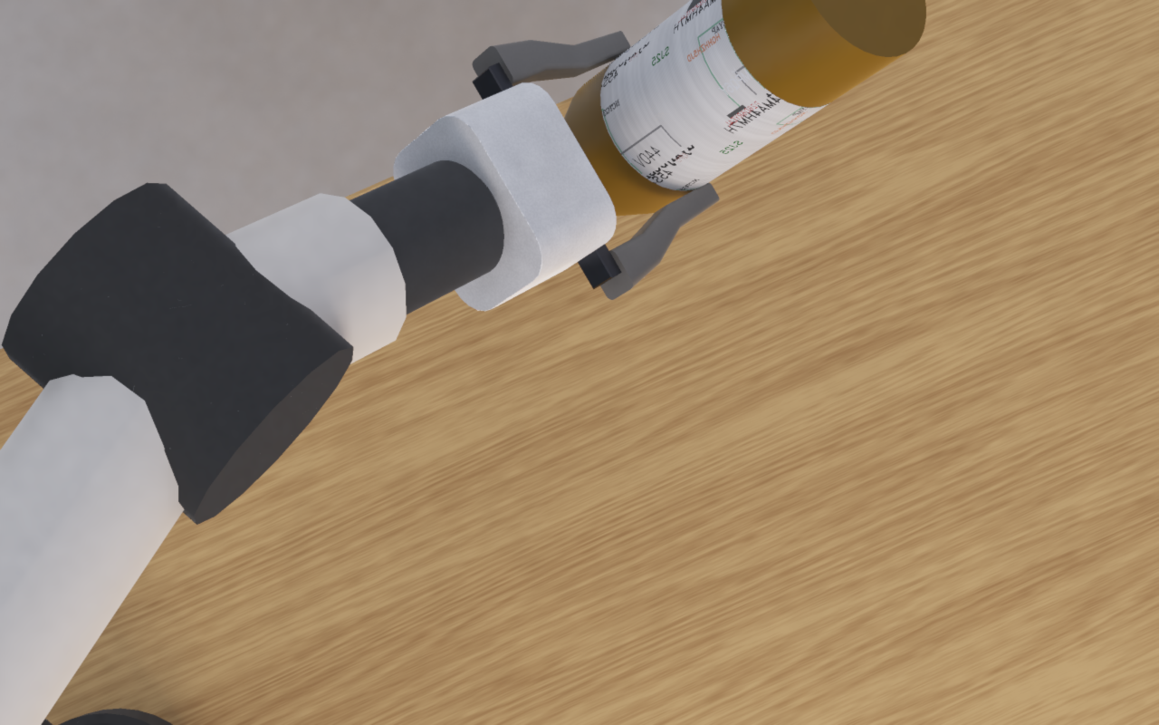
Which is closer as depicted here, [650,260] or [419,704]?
[650,260]

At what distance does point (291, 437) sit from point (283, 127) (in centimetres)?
100.7

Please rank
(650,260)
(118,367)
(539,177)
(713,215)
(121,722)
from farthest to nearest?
(713,215)
(121,722)
(650,260)
(539,177)
(118,367)

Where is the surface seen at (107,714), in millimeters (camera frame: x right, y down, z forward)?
(-217, 162, 862)

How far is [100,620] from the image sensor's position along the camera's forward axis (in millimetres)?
549

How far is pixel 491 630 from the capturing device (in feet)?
2.944

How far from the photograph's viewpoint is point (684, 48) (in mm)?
676

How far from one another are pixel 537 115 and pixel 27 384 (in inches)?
14.47

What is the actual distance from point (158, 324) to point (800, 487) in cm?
43.1

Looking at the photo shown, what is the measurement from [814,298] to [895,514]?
0.111m

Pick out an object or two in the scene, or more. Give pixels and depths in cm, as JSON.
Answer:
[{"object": "bottle", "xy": [726, 87], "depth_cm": 66.6}]

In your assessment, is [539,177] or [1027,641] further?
[1027,641]

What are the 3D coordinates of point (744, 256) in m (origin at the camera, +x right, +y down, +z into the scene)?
(0.081, -0.052, 0.915)

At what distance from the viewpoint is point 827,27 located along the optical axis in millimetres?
628

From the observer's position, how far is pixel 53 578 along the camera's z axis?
533 millimetres

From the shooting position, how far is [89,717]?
0.861 m

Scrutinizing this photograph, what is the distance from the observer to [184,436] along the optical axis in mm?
546

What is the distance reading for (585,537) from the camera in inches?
35.50
